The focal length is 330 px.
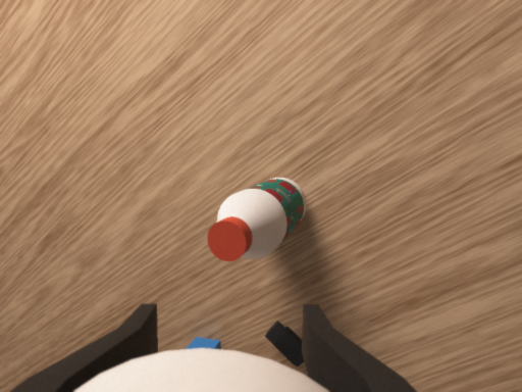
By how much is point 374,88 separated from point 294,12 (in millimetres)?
112

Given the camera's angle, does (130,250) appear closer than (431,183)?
No

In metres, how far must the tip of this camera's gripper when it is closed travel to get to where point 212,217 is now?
0.250

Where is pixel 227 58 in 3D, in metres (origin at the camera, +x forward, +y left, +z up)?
(0.362, 0.037, 0.151)

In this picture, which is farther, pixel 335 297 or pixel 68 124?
pixel 68 124

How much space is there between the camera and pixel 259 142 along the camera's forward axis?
0.366m

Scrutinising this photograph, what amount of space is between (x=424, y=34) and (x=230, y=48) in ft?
0.629

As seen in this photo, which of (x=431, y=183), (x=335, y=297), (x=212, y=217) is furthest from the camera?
(x=212, y=217)

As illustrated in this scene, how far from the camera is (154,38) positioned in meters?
0.386

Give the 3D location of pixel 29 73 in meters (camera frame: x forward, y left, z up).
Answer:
(0.456, 0.319, 0.169)

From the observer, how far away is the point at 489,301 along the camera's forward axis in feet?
1.042

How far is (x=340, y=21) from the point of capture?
319mm

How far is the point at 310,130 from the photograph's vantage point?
13.61 inches

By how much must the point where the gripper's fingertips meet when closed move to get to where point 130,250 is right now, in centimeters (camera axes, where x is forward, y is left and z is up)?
(29.3, 16.2, -1.2)

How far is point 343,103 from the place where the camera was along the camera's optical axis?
13.02 inches

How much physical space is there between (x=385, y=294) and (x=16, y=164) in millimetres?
536

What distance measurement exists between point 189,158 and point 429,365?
34.8 cm

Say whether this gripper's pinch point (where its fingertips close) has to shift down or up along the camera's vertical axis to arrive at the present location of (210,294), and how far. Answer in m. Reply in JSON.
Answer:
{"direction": "down", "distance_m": 0.062}

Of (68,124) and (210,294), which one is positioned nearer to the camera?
(210,294)

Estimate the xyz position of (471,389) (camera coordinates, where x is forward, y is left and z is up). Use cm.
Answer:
(33.6, -21.4, -19.6)

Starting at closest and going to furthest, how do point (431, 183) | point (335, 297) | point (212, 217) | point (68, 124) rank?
1. point (431, 183)
2. point (335, 297)
3. point (212, 217)
4. point (68, 124)

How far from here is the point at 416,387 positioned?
35.4cm

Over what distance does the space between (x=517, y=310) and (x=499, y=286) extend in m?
0.028

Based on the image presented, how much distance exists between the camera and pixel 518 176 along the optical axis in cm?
29.4

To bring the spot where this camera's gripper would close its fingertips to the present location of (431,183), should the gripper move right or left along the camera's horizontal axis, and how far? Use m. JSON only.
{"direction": "right", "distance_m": 0.178}

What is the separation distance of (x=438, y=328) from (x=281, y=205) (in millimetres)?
214

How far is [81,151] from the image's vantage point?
449 mm
